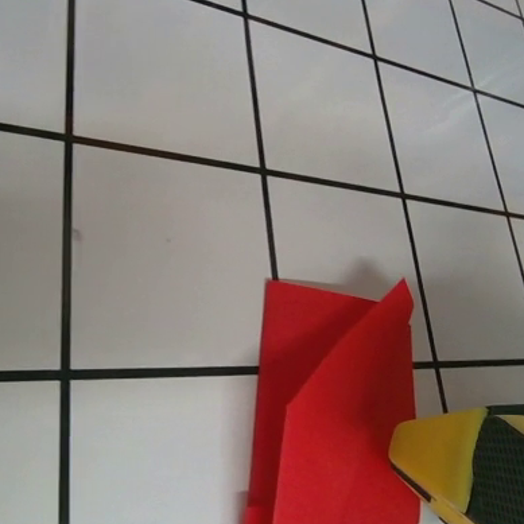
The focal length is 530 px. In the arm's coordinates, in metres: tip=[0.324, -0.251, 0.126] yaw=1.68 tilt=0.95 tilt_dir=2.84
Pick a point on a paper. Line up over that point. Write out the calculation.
Paper: at (341, 431)
Going straight down, the gripper lands at: (57, 449)
Offset right in the image ≈ 0.117 m
Offset up in the image ≈ 0.008 m
Image right, in the arm's axes = (cos(yaw), sin(yaw)) = (cos(1.68), sin(1.68)) = (-0.109, 0.994)
Image up, in the arm's axes = (-sin(yaw), cos(yaw)) = (-0.994, -0.109)
Move = offset right * image right + offset up * image up = 0.117 * (-0.109, 0.994) + 0.008 * (-0.994, -0.109) = (-0.021, 0.115) m
Target = tip + move = (0.324, -0.251) + (-0.021, 0.115) = (0.303, -0.136) m
Length of the move = sqrt((-0.021)^2 + 0.115^2) = 0.117 m
Lined up before the move (within 0.02 m)? 0.117 >= 0.02, so no
